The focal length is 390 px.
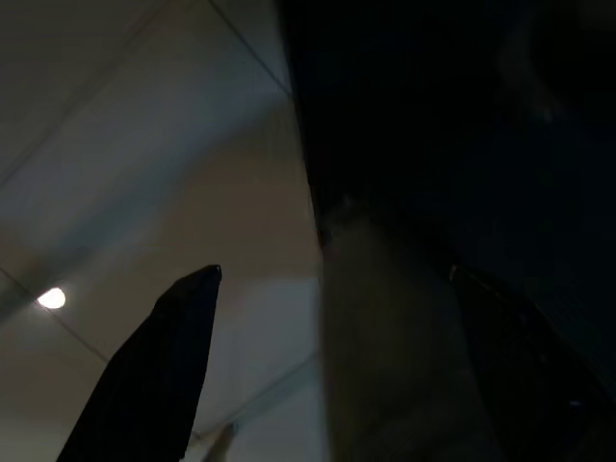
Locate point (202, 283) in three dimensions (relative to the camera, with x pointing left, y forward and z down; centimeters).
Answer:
(2.7, 9.7, 1.3)

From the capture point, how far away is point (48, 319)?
794mm

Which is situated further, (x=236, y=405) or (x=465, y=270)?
(x=236, y=405)

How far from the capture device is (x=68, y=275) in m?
0.78

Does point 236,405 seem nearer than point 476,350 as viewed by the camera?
No

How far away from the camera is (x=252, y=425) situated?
0.82 m

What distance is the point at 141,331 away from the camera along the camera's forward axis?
3.08 inches

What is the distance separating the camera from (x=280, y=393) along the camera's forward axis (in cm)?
78.4

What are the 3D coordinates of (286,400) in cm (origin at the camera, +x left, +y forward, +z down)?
(4.5, 79.0, 35.2)

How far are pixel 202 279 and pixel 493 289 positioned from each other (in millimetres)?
72

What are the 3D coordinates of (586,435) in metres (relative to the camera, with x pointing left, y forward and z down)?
(-0.046, 0.062, 0.034)

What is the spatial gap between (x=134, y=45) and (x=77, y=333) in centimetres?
59.3

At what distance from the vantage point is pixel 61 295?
781mm

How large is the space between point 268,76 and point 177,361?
0.57 m

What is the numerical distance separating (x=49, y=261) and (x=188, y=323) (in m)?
0.86

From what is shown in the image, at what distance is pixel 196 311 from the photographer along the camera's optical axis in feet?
0.30

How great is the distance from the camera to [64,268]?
2.561 ft

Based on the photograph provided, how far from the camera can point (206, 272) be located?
0.339ft

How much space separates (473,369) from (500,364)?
0.01m

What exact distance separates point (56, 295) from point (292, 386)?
0.53m
